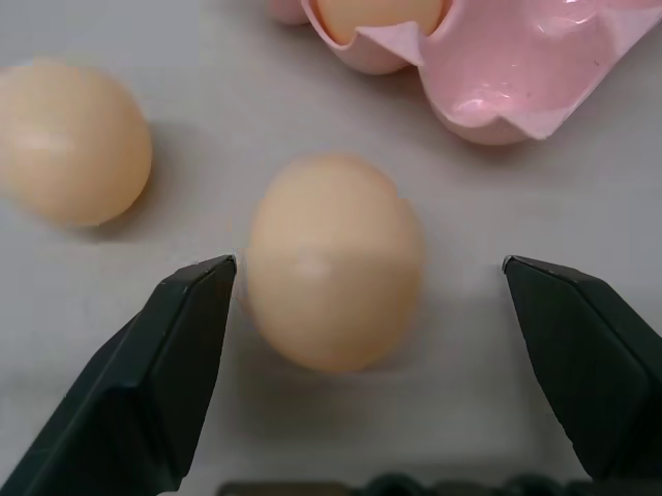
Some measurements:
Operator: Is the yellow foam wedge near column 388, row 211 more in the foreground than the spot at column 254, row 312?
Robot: I can't see the yellow foam wedge here.
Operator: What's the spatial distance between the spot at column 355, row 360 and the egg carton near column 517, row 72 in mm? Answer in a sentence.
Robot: It comes to 103mm.
